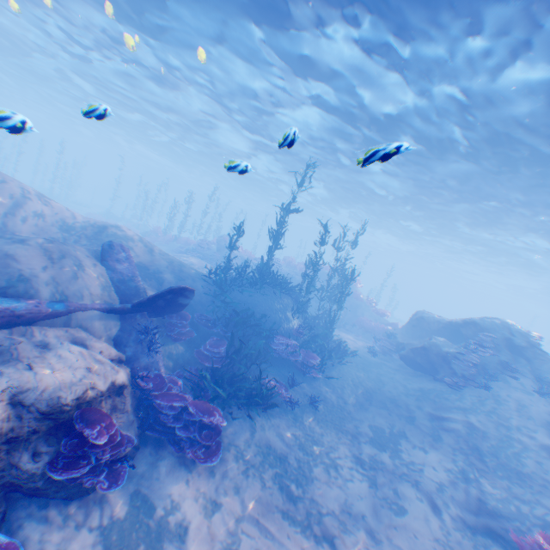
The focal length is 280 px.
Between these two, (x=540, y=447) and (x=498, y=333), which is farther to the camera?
(x=498, y=333)

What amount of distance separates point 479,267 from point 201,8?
4984 centimetres

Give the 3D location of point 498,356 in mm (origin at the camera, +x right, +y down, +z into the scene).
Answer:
(10320, 3758, 12727)

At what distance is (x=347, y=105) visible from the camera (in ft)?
48.8

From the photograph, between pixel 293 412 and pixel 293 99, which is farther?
pixel 293 99

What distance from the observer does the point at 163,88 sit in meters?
21.2

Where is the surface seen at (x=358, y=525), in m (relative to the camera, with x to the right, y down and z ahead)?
(2.04, 6.11, 6.71)

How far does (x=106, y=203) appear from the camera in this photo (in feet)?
235

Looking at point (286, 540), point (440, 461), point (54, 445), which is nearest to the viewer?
point (54, 445)

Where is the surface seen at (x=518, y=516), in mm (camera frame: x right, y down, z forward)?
(6413, 6367, 7238)

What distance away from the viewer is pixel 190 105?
74.2 feet

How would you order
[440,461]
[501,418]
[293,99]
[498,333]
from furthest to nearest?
[293,99]
[498,333]
[501,418]
[440,461]

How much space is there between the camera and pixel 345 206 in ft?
122

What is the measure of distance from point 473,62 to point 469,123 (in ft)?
12.2

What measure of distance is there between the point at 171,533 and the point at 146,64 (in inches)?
952

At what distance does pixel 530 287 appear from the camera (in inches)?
1779

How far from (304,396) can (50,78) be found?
132ft

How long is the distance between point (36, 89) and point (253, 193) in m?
33.5

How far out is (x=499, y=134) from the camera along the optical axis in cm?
1282

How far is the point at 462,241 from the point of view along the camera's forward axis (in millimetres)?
32781

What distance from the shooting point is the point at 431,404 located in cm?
1095

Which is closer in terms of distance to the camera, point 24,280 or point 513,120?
point 24,280

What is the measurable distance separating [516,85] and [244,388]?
14.7 meters
